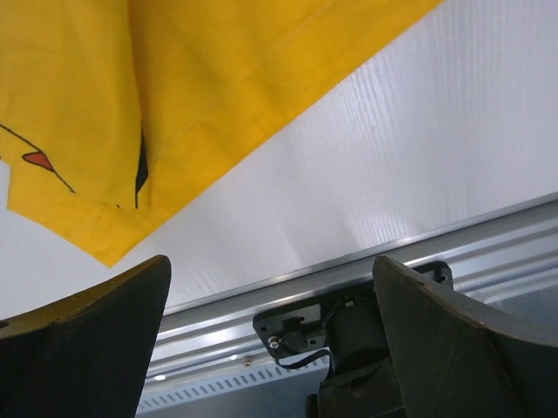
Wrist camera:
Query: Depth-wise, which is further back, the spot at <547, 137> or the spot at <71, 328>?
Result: spot at <547, 137>
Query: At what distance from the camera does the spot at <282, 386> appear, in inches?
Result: 16.4
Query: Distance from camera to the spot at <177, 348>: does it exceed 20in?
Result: no
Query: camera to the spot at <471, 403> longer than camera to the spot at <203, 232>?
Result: no
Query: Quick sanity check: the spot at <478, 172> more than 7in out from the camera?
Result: yes
